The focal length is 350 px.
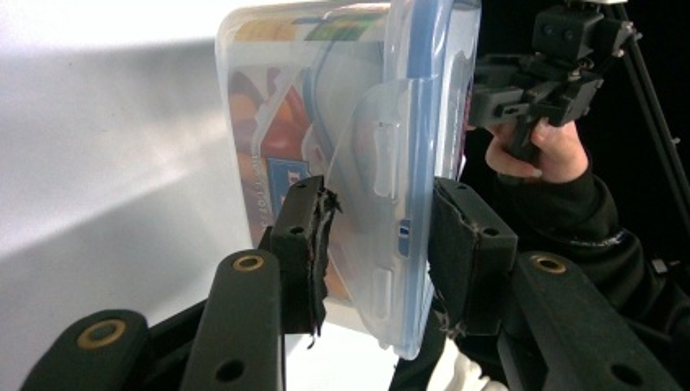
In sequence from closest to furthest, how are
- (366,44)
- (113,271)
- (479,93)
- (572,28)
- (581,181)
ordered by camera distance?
(366,44) < (113,271) < (479,93) < (572,28) < (581,181)

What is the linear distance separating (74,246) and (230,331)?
0.08 meters

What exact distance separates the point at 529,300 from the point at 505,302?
0.01 m

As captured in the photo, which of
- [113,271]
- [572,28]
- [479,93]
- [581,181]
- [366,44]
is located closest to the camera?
[366,44]

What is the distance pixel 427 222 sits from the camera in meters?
0.10

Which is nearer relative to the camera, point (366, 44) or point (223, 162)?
point (366, 44)

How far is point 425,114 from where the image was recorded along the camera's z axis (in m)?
0.09

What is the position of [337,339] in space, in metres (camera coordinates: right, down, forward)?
(-0.004, 0.073, 0.179)

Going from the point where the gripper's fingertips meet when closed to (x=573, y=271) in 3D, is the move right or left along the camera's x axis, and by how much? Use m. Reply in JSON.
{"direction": "right", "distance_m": 0.034}

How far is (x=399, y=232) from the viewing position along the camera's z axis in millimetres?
98

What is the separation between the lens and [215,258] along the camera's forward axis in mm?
141

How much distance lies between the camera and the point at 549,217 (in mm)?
374

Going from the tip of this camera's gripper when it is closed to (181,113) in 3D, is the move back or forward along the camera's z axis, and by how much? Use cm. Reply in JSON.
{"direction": "forward", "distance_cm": 3.9}

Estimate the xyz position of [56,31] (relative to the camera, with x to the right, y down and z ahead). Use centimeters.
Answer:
(-10.1, -5.7, 12.2)

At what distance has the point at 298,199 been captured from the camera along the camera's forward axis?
0.09 metres

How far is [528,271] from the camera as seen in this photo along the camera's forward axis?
67mm

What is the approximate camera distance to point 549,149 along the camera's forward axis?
0.29m

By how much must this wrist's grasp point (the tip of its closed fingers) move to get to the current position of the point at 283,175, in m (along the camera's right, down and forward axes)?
(-0.031, -0.015, 0.009)

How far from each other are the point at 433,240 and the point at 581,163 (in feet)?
0.95

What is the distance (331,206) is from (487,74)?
0.24m

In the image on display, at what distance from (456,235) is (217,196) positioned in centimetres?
10.6

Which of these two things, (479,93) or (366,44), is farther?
(479,93)

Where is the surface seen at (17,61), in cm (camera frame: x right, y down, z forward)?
(-10.3, -4.2, 11.0)

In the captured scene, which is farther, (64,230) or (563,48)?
(563,48)

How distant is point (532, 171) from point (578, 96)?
0.298 ft

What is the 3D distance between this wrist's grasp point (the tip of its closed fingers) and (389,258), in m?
0.02

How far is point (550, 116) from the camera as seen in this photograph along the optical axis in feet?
0.80
